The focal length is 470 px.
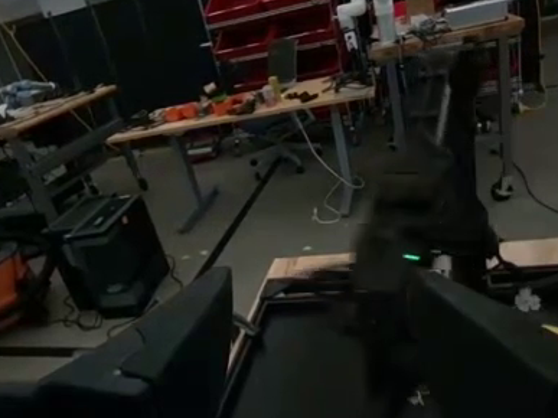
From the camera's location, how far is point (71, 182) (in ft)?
12.29

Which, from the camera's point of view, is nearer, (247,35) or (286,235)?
(286,235)

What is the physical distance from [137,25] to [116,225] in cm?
295.9

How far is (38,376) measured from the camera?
231.8 centimetres

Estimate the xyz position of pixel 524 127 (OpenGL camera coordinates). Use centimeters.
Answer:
(196.2, 65.2, -370.5)

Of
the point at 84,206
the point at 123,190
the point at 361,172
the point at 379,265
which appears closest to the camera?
the point at 379,265

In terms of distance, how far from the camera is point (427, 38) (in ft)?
8.15

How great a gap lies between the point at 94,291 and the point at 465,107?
2.47 metres

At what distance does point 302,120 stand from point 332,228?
125.7cm

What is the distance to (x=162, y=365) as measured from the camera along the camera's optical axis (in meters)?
0.06

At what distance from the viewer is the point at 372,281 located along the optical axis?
1.531 feet

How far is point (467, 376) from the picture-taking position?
7.9 cm

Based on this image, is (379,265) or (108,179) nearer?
(379,265)

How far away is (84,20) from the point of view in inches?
190.30

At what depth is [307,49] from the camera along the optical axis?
159.63 inches

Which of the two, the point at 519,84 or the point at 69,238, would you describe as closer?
the point at 69,238

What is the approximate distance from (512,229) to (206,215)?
215.8 cm

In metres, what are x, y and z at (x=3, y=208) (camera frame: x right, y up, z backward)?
(-2.107, 0.005, -3.564)

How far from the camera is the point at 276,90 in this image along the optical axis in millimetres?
3129

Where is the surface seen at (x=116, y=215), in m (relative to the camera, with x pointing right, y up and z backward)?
(-0.893, -0.036, -2.564)

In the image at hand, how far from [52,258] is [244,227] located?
1239mm

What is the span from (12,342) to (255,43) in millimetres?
3009

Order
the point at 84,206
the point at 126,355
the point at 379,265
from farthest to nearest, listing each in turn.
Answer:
the point at 84,206 → the point at 379,265 → the point at 126,355
